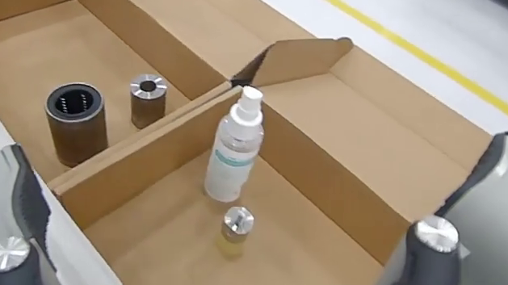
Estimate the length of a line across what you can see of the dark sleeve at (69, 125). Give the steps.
Physical size ~ 4.9 cm
Edge pixels: (50, 130), (105, 118)
Size in pixels = sqrt((105 - 50)**2 + (130 - 118)**2) = 56 px
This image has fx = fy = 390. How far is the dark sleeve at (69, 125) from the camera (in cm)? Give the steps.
Depth = focal length * physical size / size in pixels = 390 * 4.9 / 56 = 34.1 cm
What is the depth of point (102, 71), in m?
0.483
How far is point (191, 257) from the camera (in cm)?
34.7
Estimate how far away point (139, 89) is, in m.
0.408
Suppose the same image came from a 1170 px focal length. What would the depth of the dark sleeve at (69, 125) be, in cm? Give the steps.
Depth = focal length * physical size / size in pixels = 1170 * 4.9 / 56 = 102.4 cm
